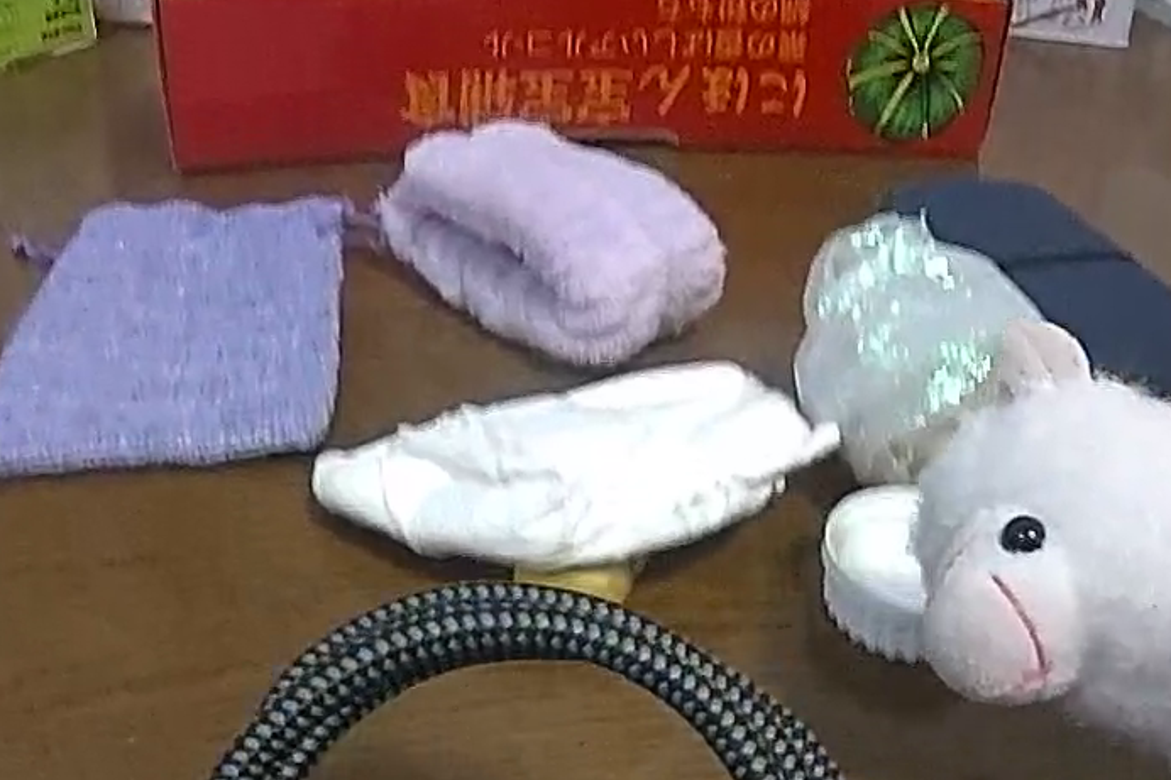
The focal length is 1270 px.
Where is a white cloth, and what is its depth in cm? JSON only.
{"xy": [576, 461], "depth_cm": 26.3}
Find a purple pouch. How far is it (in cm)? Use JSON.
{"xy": [170, 342], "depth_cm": 33.8}
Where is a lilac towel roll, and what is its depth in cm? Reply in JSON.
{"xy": [559, 249], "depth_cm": 31.1}
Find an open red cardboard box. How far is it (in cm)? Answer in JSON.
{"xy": [576, 71], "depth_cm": 43.2}
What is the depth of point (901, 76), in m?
0.447
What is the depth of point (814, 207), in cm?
42.4
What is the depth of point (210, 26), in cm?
40.2
